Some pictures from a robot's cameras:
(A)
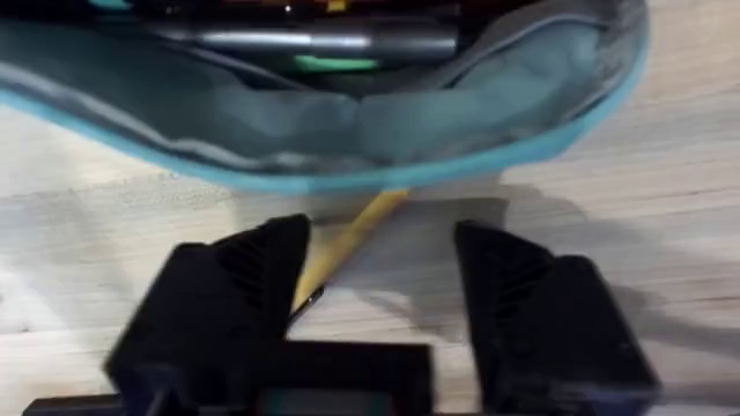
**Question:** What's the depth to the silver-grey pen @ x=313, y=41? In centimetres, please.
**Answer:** The silver-grey pen @ x=313, y=41 sits about 13.4 centimeters away.

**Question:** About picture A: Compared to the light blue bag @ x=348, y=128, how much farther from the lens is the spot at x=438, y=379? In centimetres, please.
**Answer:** Roughly 13.6 centimeters farther from the camera.

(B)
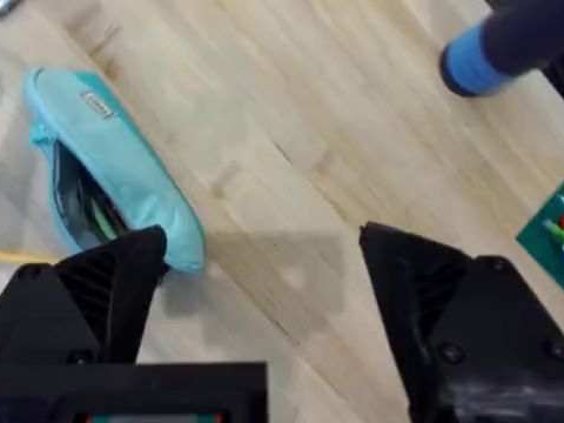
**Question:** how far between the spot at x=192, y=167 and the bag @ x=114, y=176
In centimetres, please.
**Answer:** Roughly 11.3 centimeters in a straight line.

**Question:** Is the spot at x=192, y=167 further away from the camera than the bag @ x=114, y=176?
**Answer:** Yep

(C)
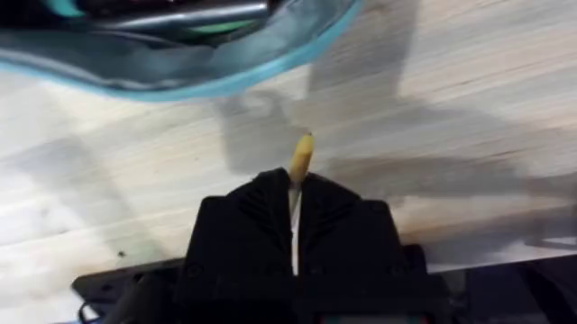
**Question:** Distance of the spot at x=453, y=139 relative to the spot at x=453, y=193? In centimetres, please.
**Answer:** It's about 4.9 centimeters.

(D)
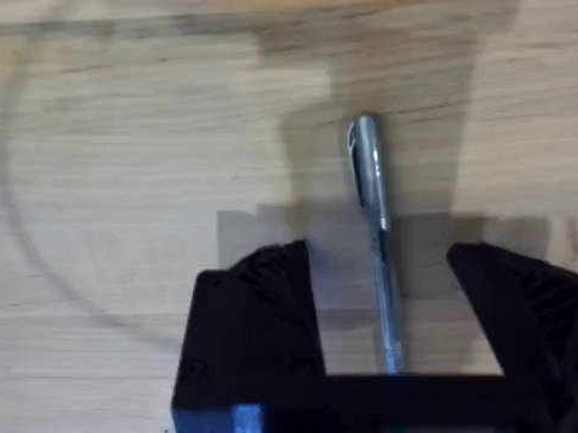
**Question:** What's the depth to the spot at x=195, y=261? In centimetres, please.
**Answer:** The depth is 21.1 centimeters.

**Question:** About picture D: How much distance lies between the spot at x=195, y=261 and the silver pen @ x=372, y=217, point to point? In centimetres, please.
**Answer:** 8.6 centimeters

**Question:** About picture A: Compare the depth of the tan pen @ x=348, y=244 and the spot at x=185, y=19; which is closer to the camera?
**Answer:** The spot at x=185, y=19 is closer to the camera.

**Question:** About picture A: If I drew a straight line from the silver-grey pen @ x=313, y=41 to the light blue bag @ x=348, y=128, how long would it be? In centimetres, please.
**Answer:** Estimated: 3.8 centimeters.

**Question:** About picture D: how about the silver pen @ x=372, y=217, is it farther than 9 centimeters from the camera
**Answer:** Yep

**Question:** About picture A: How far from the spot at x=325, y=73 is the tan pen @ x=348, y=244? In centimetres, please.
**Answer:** 8.9 centimeters or so.

